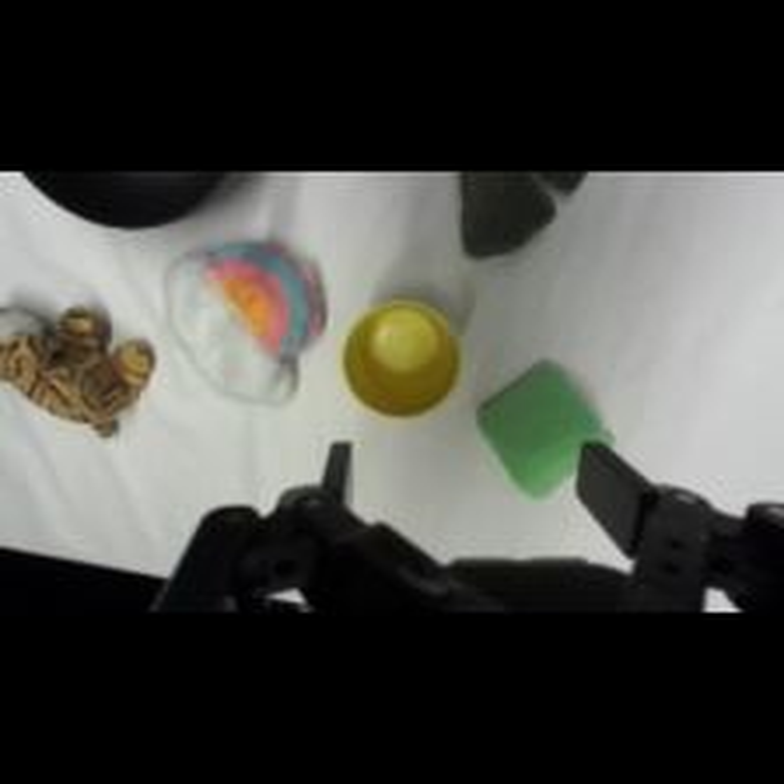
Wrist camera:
Query: Can I get the width of the yellow cup? No need to be exact.
Result: Approximately 9 centimetres.
